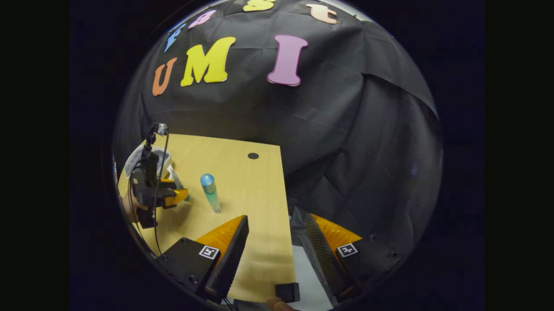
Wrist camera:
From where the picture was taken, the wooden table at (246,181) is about 57 centimetres away.
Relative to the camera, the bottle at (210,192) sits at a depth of 33 centimetres.
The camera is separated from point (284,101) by 66 centimetres.
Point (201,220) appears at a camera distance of 38 centimetres.
